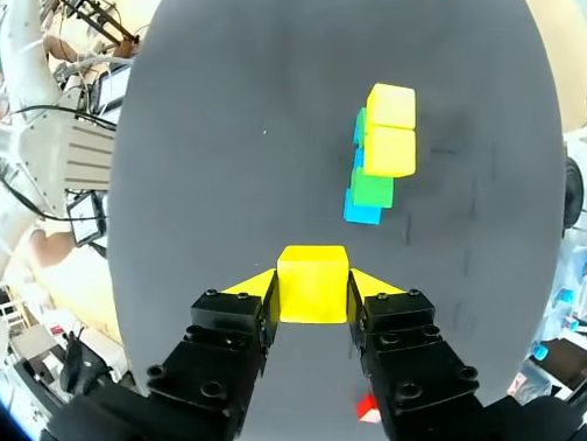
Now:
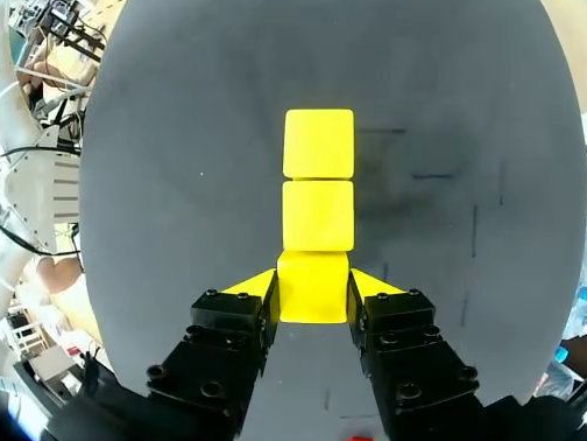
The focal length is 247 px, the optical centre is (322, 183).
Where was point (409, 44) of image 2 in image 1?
[434, 54]
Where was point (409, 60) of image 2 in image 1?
[433, 66]
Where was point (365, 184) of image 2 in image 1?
hidden
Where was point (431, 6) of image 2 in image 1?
[451, 26]
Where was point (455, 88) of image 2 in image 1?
[465, 90]
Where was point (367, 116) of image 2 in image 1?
hidden
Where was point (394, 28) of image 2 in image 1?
[423, 40]
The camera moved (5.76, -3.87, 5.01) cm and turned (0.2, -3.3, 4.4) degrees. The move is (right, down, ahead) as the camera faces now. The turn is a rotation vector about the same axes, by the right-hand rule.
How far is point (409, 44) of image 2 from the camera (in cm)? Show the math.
In image 1: (434, 54)
Lens distortion: too large to triangulate
Depth by eye ~ 19.2 cm
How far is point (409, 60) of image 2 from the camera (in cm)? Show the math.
In image 1: (433, 66)
Lens distortion: too large to triangulate
Depth by eye ~ 19.1 cm
